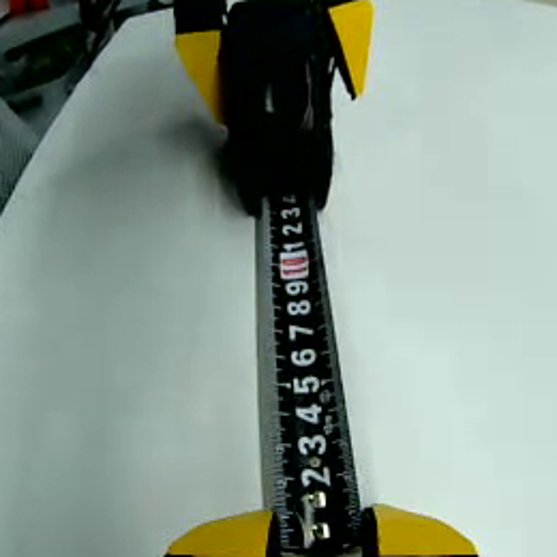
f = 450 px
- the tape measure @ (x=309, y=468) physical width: 2.7 centimetres
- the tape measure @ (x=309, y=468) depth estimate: 12.2 centimetres
